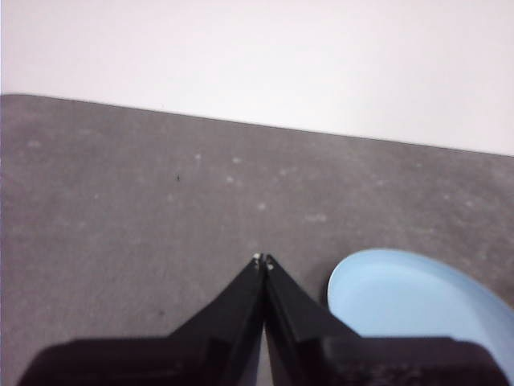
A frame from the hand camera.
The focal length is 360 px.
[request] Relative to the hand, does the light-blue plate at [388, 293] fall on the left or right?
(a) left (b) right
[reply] b
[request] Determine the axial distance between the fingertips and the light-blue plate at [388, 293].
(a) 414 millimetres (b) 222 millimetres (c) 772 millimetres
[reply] b
